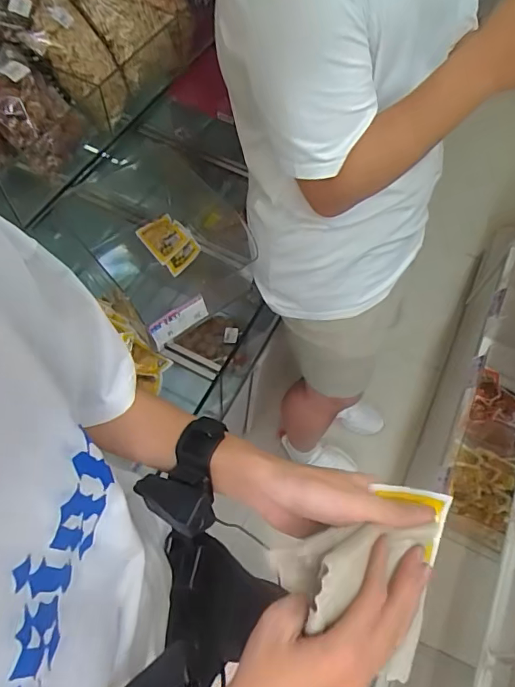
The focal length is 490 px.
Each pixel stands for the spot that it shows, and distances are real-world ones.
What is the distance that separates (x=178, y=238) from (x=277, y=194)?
0.896ft

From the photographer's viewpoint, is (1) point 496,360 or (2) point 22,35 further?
(1) point 496,360

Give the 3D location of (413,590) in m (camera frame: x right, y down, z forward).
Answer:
(0.120, 0.190, 0.374)

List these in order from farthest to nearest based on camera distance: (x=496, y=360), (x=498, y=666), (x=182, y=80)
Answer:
(x=496, y=360) → (x=182, y=80) → (x=498, y=666)

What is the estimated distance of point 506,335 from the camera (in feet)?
4.750

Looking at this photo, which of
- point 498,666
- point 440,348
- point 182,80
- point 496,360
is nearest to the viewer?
point 498,666

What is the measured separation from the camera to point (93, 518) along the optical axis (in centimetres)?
39.3

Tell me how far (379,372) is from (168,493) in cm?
167.0

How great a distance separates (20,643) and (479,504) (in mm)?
1121

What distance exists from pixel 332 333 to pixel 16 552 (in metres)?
0.743

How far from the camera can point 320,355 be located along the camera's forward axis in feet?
3.328

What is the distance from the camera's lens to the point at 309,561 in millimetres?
361

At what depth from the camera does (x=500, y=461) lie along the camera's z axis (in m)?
1.207

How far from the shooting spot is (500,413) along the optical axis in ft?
4.152

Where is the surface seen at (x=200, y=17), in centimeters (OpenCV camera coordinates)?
(-12.2, -70.0, 104.5)

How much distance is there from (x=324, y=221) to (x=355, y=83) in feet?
0.778

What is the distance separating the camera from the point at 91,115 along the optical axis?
890 millimetres

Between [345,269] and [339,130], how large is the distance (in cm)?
29.9

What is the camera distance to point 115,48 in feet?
3.029

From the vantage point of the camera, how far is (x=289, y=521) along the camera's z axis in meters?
0.396

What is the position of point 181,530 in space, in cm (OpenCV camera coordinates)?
(-6.1, 15.1, 39.3)

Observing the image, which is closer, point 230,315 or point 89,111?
point 89,111

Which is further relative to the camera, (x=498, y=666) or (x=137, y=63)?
(x=137, y=63)
